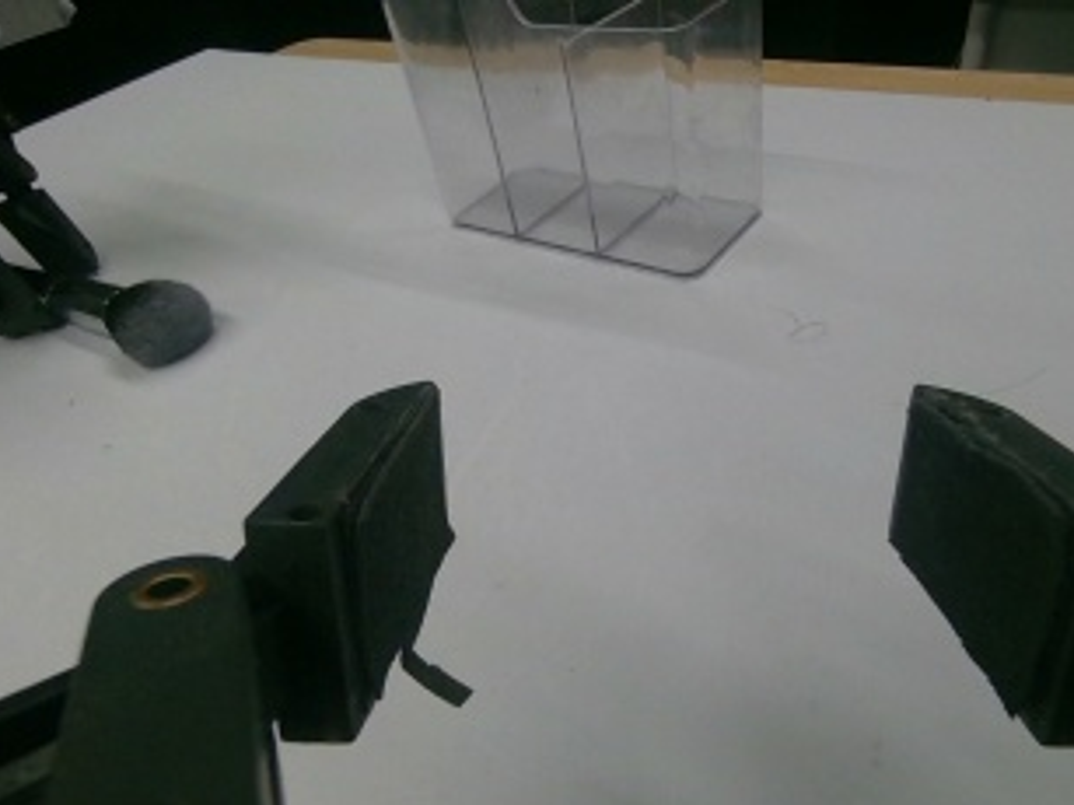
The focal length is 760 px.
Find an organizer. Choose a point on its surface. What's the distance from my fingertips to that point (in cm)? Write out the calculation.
Where the fingertips would meet: at (670, 464), depth ≈ 11.2 cm
Organizer: at (589, 99), depth ≈ 24.8 cm
Ahead = object depth - fingertip depth = 24.8 - 11.2 = 13.6 cm
Right of the fingertips ≈ -1.6 cm
Down from the fingertips ≈ -11.1 cm
Total distance = sqrt(ahead^2 + right^2 + down^2) = sqrt(13.6^2 + (-1.6)^2 + (-11.1)^2) = 17.6 cm
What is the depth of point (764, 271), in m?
0.28
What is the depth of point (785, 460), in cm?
20.7
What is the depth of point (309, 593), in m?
0.07
